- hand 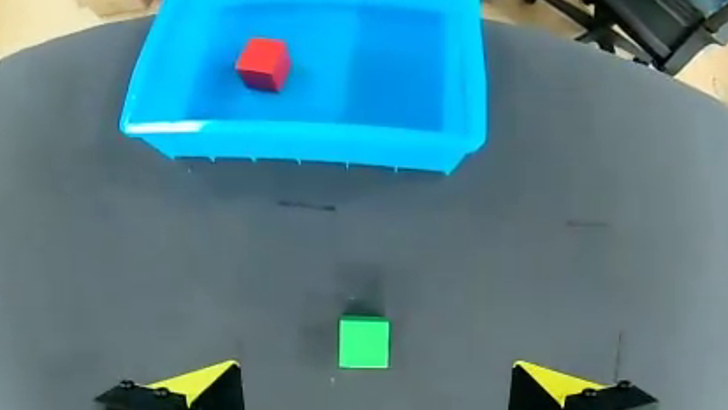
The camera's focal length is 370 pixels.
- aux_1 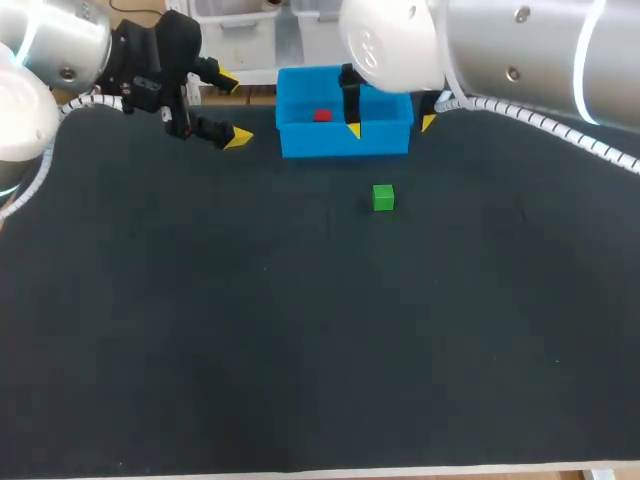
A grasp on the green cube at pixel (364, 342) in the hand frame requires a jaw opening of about 3.0 cm.
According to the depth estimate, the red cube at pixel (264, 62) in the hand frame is 22.9 cm from the camera.
